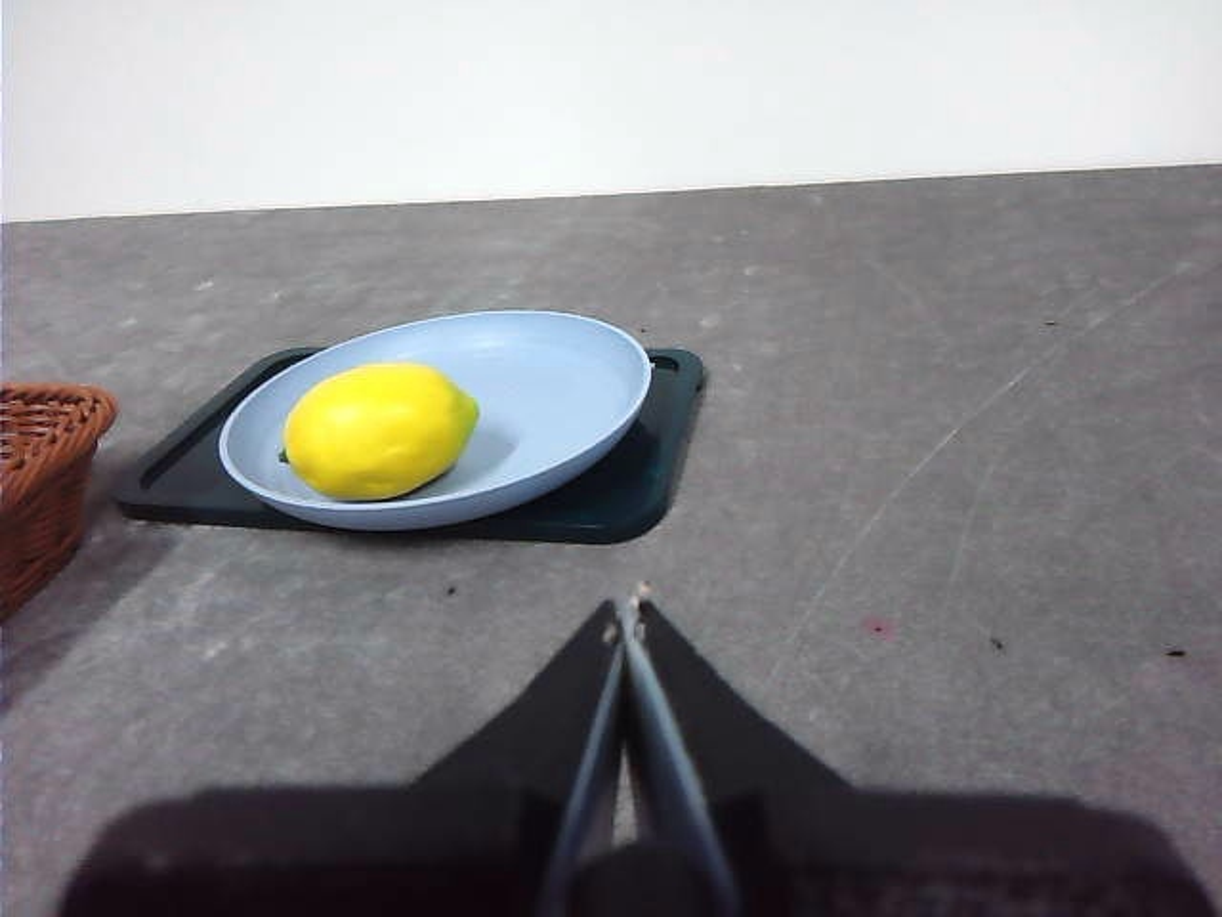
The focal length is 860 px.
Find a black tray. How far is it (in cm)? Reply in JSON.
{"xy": [617, 501], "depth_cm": 36.6}
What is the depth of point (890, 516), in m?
0.348
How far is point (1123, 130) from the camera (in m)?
0.679
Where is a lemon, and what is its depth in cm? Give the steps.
Position in the image: (375, 430)
Endpoints: (285, 431), (470, 431)
Span in the image = 470 - 285 = 185 px
Physical span: about 7.4 cm
Depth = focal length * physical span / span in the image = 860 * 7.4 / 185 = 34.4 cm
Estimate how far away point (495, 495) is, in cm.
34.2
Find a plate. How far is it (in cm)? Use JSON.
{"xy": [558, 381], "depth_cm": 45.0}
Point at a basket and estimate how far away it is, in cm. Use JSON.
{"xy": [52, 421], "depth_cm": 37.9}
